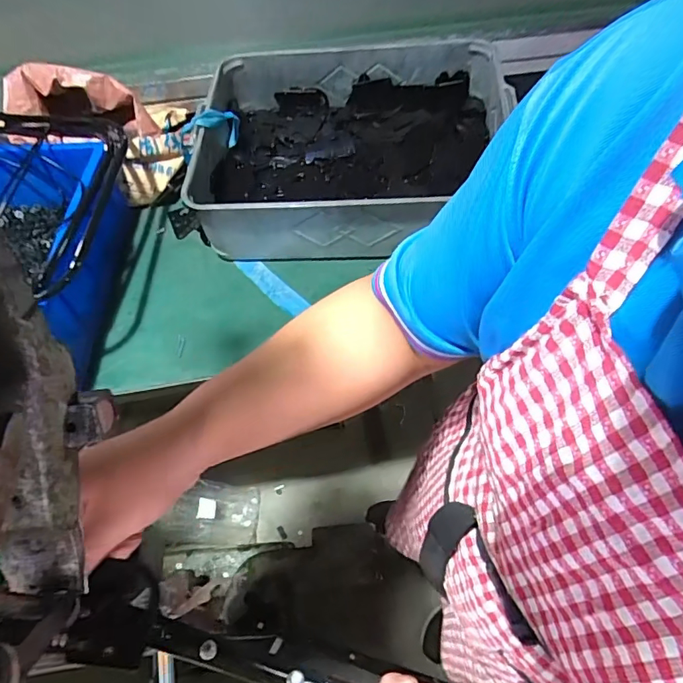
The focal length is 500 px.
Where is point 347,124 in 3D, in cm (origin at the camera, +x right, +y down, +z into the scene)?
(1.1, -39.2, 90.2)

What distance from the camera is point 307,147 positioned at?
886 mm

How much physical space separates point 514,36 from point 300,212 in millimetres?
563

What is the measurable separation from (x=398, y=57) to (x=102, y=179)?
0.53m

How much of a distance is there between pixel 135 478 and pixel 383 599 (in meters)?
0.89

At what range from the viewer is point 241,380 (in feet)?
1.14

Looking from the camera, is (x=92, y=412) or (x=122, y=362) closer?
(x=92, y=412)

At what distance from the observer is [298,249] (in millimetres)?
793

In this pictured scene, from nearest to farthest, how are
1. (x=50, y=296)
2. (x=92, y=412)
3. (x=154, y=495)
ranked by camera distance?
(x=92, y=412) < (x=154, y=495) < (x=50, y=296)

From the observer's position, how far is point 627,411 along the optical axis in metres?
0.21

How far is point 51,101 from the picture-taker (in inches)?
31.66

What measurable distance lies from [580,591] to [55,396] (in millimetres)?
272

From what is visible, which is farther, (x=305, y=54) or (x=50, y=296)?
(x=305, y=54)

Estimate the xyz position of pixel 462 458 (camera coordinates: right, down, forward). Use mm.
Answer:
(113, 109, 466)

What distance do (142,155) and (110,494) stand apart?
695mm

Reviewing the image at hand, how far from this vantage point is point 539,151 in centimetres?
25.1

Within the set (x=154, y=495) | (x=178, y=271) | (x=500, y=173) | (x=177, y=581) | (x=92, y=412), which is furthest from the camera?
(x=178, y=271)

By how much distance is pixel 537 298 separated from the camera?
0.860 feet

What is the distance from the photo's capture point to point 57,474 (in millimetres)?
229

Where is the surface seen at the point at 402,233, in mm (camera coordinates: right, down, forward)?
(91, -162, 750)

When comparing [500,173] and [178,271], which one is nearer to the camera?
[500,173]

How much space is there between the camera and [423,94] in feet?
2.96

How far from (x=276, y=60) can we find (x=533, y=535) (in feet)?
2.82
